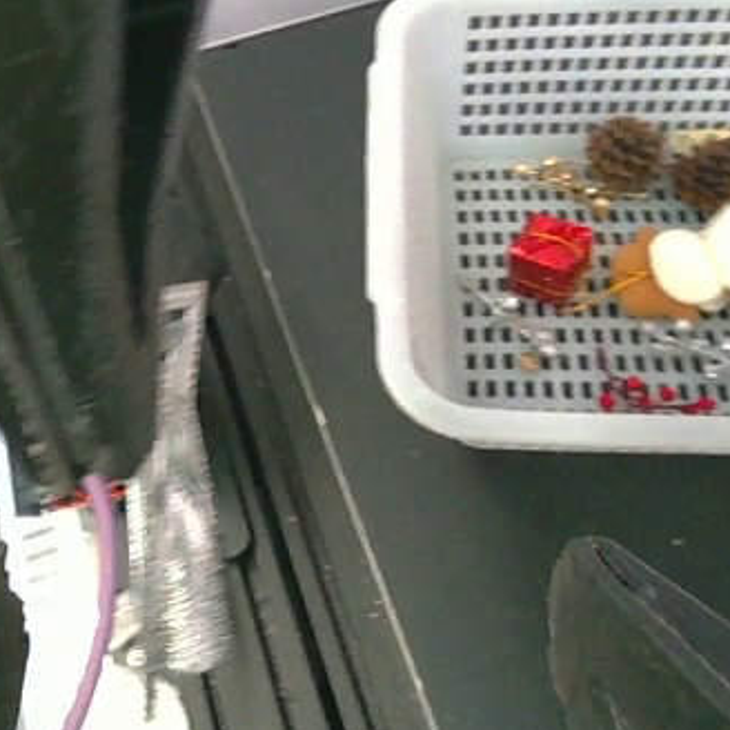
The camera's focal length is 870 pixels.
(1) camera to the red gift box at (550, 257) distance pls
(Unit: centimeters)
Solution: 45.7 cm
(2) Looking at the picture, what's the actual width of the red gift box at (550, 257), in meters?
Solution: 0.040 m
